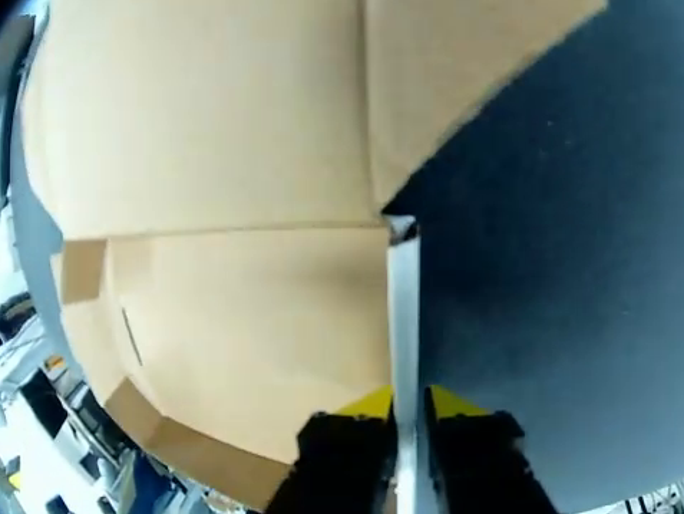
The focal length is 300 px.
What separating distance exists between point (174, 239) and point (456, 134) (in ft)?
0.427

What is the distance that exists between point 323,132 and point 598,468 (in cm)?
24.8

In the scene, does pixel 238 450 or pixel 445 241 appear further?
pixel 238 450

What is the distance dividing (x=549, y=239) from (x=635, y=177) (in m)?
0.042

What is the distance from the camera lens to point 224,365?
0.140 meters

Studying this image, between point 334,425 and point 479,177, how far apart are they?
0.277ft

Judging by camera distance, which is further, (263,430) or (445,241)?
(263,430)

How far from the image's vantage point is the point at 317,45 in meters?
0.076

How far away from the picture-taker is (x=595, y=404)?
92mm

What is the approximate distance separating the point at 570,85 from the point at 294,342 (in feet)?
0.456

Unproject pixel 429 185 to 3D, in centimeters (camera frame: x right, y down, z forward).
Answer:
(2.7, -2.2, 8.9)

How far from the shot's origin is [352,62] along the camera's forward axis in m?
0.076

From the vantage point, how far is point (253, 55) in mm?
83

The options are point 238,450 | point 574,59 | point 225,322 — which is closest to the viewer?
point 574,59

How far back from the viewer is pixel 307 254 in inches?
4.30

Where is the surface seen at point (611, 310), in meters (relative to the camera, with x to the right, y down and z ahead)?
(0.101, 0.020, 0.079)

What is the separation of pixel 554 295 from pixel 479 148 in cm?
5.8

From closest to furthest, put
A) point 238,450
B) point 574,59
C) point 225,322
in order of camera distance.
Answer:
point 574,59 < point 225,322 < point 238,450

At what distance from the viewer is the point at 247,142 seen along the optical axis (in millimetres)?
98

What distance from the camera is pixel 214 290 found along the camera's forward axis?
13.0cm

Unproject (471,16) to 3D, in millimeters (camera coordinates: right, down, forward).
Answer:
(34, -76, 65)

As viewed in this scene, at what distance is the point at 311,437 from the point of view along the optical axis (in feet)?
0.226

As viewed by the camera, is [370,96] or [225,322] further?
[225,322]
